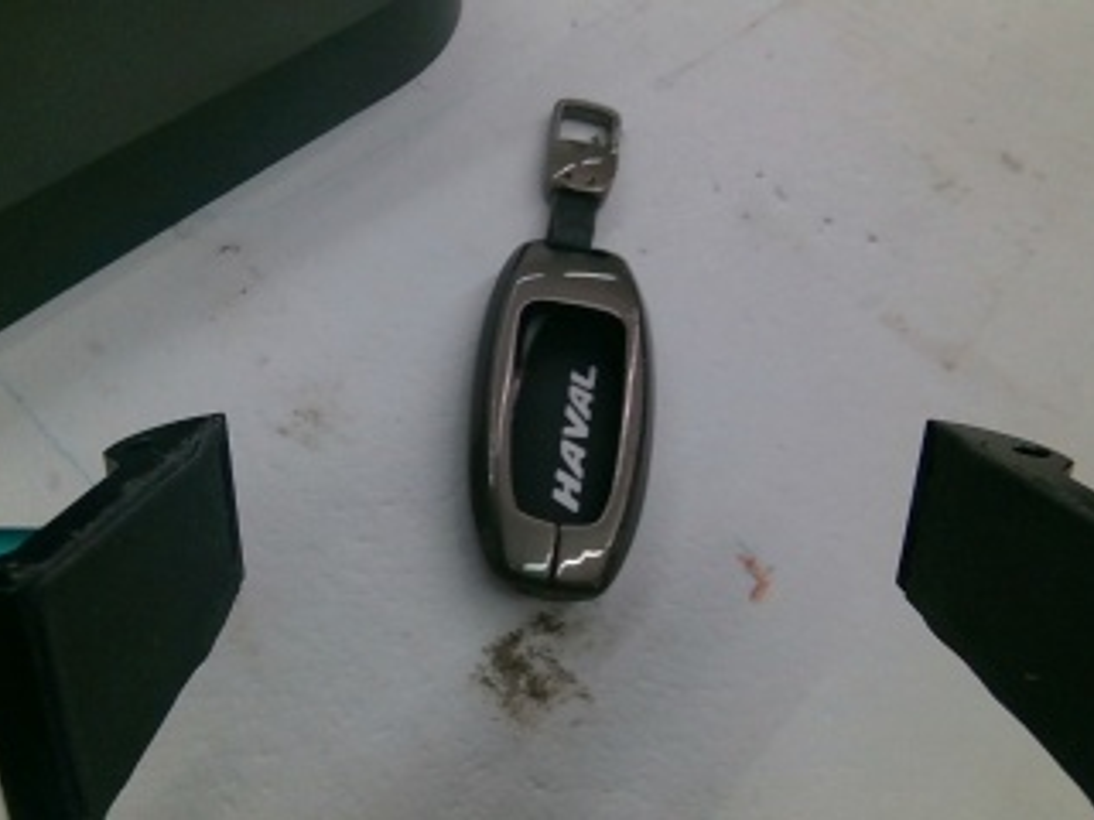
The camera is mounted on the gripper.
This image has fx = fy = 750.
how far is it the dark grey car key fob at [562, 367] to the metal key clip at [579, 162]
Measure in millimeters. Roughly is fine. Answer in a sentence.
From the dark grey car key fob at [562, 367] to the metal key clip at [579, 162] it is 72 millimeters.

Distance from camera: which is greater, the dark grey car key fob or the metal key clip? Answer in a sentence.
Given the dark grey car key fob and the metal key clip, the farther one from the lens is the metal key clip.

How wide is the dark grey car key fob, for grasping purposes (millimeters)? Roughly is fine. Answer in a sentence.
The dark grey car key fob is roughly 39 millimeters across.

